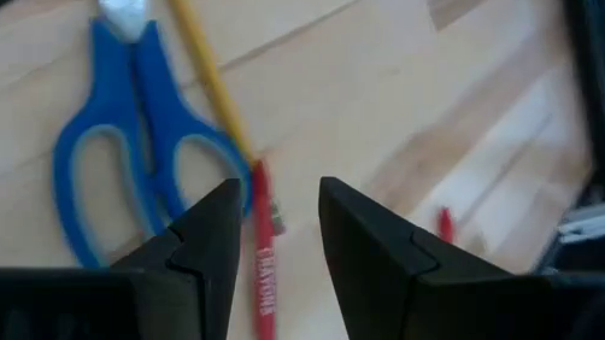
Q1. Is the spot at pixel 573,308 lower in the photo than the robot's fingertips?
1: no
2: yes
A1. 2

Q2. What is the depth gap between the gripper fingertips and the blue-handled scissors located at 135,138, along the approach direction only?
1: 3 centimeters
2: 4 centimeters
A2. 2

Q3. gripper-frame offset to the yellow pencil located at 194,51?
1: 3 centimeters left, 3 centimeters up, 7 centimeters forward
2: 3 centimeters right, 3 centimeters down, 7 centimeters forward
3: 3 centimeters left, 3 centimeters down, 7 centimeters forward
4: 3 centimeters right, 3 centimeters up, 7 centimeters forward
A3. 1

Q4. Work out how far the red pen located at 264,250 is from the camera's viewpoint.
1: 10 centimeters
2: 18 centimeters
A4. 2

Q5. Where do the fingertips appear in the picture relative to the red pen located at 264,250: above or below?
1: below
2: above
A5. 2

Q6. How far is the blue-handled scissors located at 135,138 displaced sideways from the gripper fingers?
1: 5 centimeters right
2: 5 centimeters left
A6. 2

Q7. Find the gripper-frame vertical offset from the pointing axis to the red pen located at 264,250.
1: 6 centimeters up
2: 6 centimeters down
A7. 2

